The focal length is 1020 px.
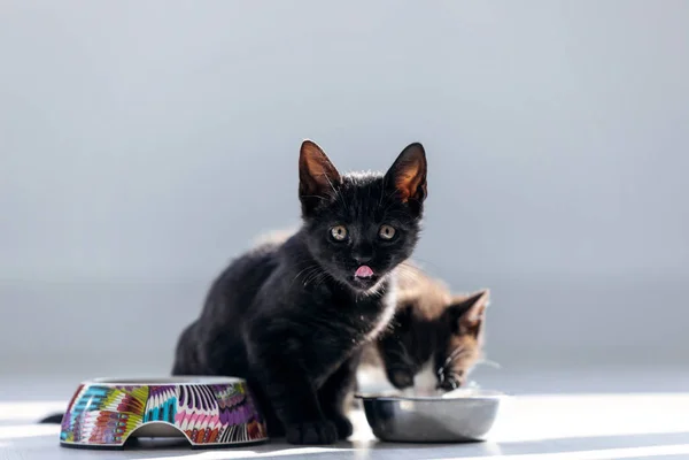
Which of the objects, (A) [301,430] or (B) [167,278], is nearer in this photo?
(A) [301,430]

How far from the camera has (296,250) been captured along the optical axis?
249cm

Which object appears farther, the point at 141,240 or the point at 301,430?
the point at 141,240

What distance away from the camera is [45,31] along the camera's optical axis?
5754 mm

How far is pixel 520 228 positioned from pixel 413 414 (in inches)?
141

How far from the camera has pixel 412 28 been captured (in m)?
6.03

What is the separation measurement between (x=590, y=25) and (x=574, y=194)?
1.03 meters

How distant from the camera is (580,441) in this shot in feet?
7.71

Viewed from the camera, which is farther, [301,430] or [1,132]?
[1,132]

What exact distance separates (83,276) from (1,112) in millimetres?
1016

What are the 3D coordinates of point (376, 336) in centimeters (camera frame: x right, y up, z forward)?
(8, -27, 258)

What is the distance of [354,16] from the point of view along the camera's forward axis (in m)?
6.03

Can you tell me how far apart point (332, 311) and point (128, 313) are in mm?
3440

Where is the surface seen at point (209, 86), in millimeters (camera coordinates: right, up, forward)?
(-775, 821, 5852)

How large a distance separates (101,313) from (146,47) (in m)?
1.53

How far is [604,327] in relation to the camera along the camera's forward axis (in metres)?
5.82

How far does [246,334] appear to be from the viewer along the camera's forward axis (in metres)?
2.48

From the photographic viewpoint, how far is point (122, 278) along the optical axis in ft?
18.5

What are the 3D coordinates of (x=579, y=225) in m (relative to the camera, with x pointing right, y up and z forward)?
(1.35, 0.02, 5.86)

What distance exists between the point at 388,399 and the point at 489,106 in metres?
3.85

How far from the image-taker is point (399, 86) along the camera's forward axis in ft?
19.6
